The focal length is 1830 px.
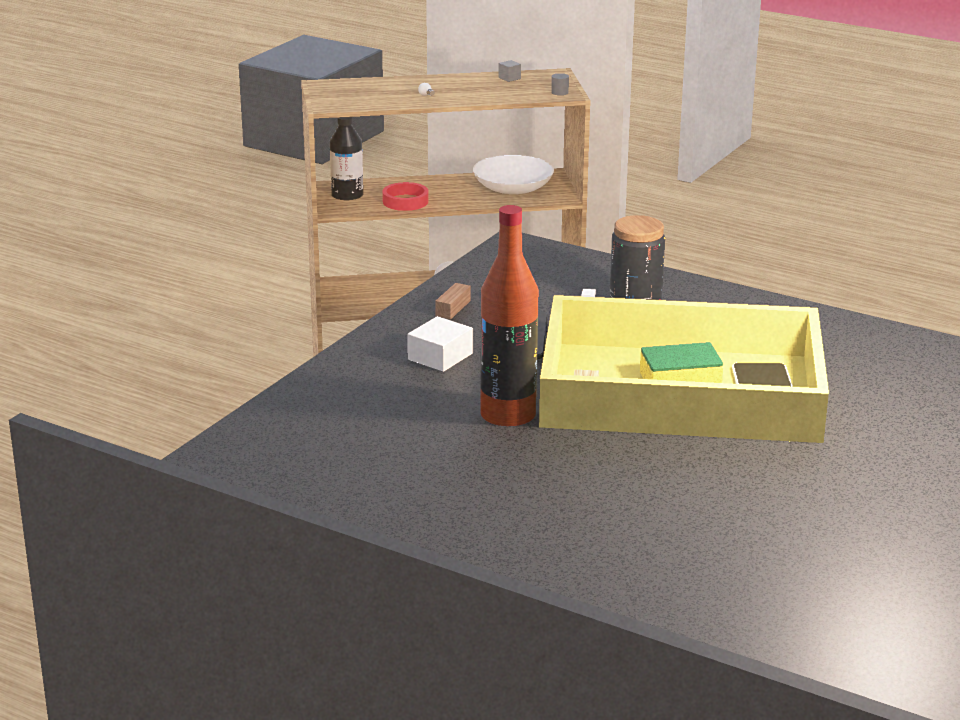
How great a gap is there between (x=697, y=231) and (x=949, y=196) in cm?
82.4

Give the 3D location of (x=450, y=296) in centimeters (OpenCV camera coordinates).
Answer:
(-4.5, -9.6, 278.2)

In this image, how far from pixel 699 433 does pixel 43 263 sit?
2.978m

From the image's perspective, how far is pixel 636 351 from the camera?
267.1cm

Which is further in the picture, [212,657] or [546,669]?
[212,657]

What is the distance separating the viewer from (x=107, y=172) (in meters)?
5.608

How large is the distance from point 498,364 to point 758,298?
58.0 cm

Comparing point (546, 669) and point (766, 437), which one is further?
point (766, 437)

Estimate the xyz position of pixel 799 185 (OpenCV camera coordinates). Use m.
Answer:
(0.965, -0.527, 5.534)

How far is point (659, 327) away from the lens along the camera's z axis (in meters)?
2.662

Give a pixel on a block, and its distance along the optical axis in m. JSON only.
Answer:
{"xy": [452, 301], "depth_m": 2.766}

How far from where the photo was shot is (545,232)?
4176 millimetres

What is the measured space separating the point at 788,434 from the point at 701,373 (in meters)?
0.172

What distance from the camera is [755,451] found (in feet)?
7.944

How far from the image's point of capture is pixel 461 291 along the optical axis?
279.8 centimetres

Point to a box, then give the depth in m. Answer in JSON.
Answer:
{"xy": [440, 343], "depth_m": 2.604}

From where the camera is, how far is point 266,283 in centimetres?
489.9

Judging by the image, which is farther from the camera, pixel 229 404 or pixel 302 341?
pixel 302 341

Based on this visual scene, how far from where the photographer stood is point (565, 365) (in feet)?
8.632
